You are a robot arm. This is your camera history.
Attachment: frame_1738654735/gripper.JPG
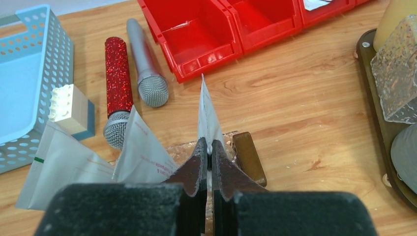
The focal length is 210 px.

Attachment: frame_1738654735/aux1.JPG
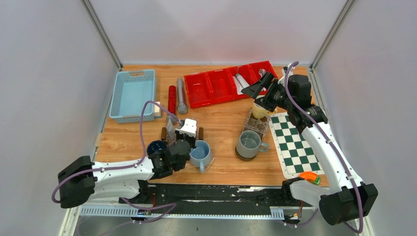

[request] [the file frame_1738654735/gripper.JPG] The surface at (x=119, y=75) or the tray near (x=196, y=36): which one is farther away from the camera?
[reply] tray near (x=196, y=36)
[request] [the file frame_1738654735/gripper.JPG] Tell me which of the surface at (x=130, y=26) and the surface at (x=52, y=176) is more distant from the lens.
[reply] surface at (x=130, y=26)
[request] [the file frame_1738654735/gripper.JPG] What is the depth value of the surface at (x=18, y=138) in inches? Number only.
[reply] 9.8
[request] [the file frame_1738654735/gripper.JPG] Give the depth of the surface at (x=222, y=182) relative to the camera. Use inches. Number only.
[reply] 3.1
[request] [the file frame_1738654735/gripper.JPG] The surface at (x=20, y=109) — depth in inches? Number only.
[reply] 14.9
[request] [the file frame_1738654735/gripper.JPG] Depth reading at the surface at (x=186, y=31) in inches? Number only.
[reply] 17.3
